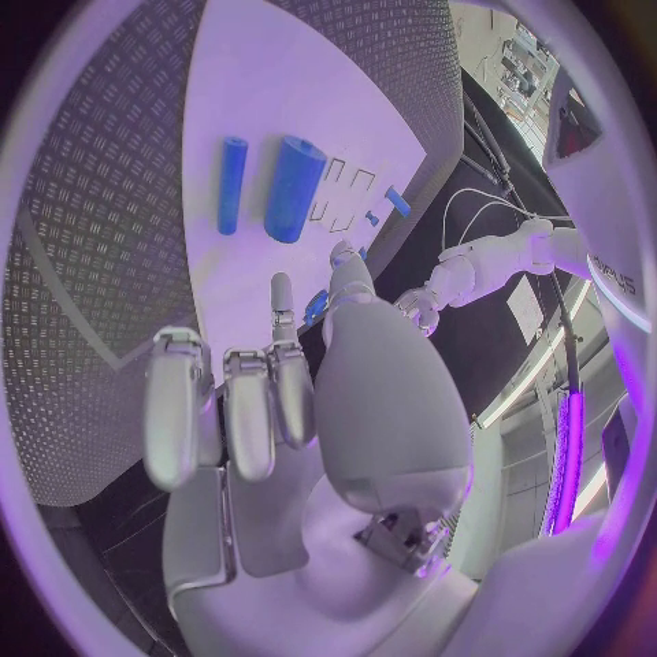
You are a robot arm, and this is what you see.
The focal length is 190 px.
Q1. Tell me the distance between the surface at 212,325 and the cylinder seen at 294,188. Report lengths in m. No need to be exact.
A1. 0.15 metres

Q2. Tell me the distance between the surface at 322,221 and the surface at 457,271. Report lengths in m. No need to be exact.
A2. 0.35 metres

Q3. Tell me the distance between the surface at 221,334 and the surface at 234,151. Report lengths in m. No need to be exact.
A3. 0.18 metres

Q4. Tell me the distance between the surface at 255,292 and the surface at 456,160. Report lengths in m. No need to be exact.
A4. 0.72 metres

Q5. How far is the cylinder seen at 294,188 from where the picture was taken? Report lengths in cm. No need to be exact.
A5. 11 centimetres

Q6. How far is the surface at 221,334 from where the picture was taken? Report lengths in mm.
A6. 213 millimetres

